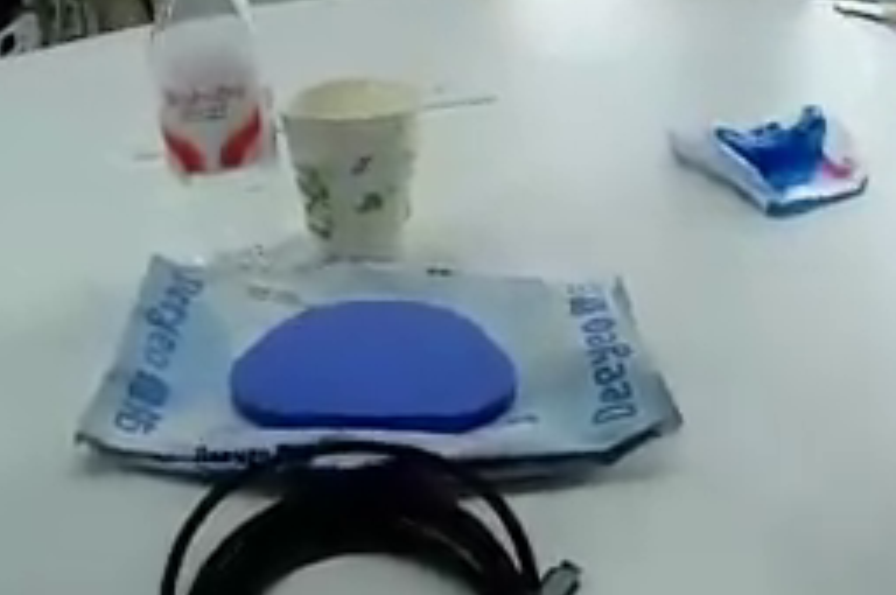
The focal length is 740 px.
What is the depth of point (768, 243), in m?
0.385
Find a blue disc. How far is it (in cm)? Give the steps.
Pixel: (400, 365)
Opposite edges: (232, 367), (512, 367)
Size in the image = 512 - 232 = 280 px
Actual size ≈ 11.0 cm
Depth = focal length * actual size / size in the image = 740 * 11.0 / 280 = 29.1 cm
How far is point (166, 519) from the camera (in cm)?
24.7
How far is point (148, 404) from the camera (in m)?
0.275
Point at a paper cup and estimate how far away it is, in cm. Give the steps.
Pixel: (355, 127)
Opposite edges: (295, 169), (411, 169)
Size in the image = 411 - 295 = 116 px
Actual size ≈ 5.5 cm
Depth = focal length * actual size / size in the image = 740 * 5.5 / 116 = 35.1 cm
